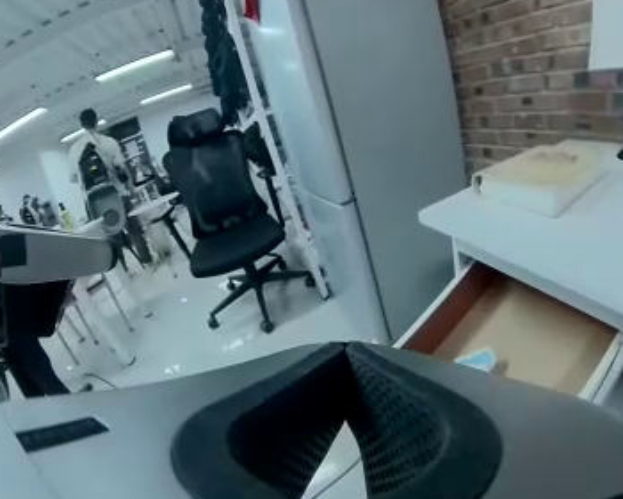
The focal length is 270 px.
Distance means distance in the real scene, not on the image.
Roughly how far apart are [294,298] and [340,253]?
708 millimetres

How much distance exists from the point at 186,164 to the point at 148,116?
10.771ft

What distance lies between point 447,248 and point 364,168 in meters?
0.527

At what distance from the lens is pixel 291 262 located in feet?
6.415

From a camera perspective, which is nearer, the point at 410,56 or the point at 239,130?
the point at 410,56

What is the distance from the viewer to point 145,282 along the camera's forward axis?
8.378ft

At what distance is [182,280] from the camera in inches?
91.82

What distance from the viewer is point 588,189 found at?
0.299 m

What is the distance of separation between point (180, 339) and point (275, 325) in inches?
25.38

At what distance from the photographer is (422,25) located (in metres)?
0.637

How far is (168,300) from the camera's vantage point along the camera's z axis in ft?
6.896

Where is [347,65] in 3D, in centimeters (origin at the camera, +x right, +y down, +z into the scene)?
(8.7, -50.0, 62.8)

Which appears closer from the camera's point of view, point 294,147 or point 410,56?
point 410,56

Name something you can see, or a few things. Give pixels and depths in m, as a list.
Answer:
- drawer (536, 335): 0.384 m

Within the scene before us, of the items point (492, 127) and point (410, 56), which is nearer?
point (410, 56)

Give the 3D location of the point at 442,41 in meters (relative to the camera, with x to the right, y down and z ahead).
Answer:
(0.424, -0.694, 0.676)

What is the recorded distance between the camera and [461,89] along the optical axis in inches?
31.04

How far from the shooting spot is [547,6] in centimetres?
36.8
